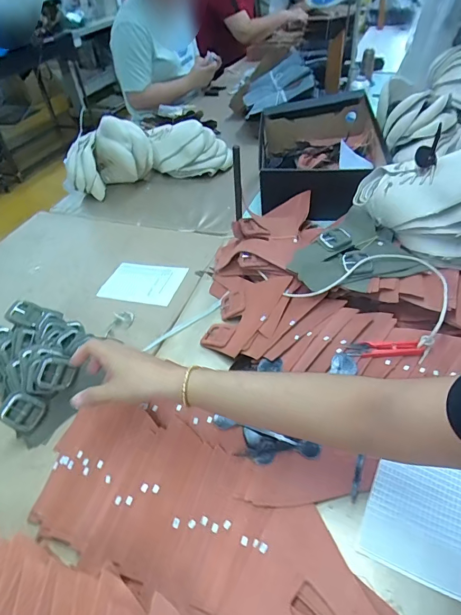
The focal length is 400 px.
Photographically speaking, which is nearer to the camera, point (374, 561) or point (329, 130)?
point (374, 561)

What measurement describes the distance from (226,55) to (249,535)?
2295 millimetres

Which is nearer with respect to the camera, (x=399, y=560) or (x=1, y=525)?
(x=399, y=560)

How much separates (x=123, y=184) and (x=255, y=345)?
27.12 inches

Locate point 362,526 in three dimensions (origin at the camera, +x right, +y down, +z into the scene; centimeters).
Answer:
(14.5, 23.9, 43.5)

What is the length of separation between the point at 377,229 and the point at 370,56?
100.7cm

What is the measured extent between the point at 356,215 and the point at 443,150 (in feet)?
0.769

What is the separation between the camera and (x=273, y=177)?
763 mm

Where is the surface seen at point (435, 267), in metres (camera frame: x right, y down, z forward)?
(0.318, -0.063, 0.619)

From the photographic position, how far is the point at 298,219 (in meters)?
0.747

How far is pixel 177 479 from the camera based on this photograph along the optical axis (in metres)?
0.465

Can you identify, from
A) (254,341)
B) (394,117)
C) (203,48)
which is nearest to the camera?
(254,341)

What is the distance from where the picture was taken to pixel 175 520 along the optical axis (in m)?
0.433

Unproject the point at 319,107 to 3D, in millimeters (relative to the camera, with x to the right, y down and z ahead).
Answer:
(209, -470, 937)

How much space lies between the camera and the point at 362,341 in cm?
56.7

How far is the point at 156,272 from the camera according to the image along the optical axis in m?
0.772

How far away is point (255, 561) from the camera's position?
0.402m

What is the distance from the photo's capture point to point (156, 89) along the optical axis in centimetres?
149.1

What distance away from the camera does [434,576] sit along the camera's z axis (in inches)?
15.69

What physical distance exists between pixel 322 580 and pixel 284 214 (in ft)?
1.876

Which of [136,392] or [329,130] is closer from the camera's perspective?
[136,392]

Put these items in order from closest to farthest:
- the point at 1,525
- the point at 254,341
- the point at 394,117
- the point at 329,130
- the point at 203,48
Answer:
1. the point at 1,525
2. the point at 254,341
3. the point at 394,117
4. the point at 329,130
5. the point at 203,48

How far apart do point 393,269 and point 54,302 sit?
1.998 ft
